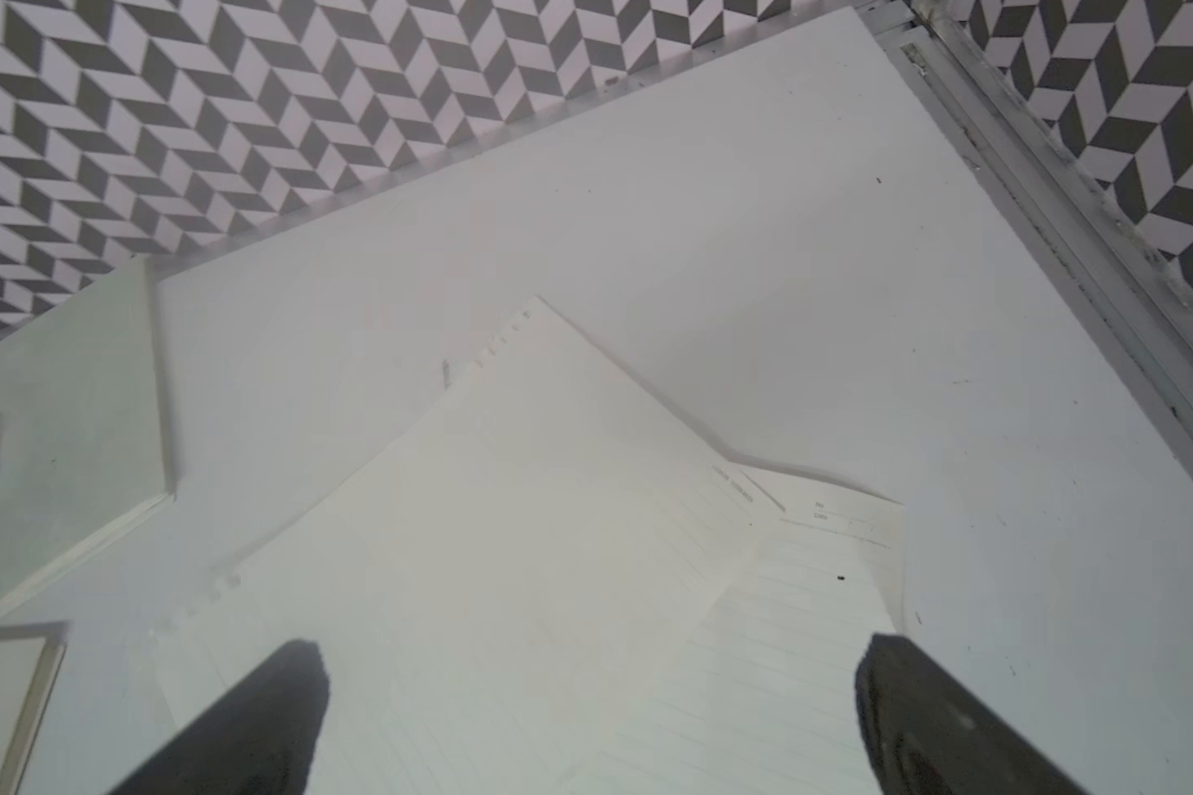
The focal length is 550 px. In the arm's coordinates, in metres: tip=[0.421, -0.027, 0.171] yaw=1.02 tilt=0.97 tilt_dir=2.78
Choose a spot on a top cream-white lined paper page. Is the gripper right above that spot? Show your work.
Top cream-white lined paper page: at (503, 574)
Going straight down, the gripper lands at: (647, 648)
Offset right in the picture ≈ -0.064 m
Offset up in the picture ≈ 0.028 m
Picture right, in the arm's axes = (cos(yaw), sin(yaw)) = (cos(1.02), sin(1.02)) = (0.523, 0.852)
Picture up, in the arm's axes = (-sin(yaw), cos(yaw)) = (-0.852, 0.523)
Move = offset right × picture right + offset up × picture up = -0.064 × (0.523, 0.852) + 0.028 × (-0.852, 0.523) = (-0.057, -0.040) m
Target = tip + move = (0.421, -0.027) + (-0.057, -0.040) = (0.364, -0.067) m
Distance to move = √((-0.057)² + (-0.040)²) = 0.070 m
Lined up (within 0.02 m)? 0.070 ≥ 0.02, so no
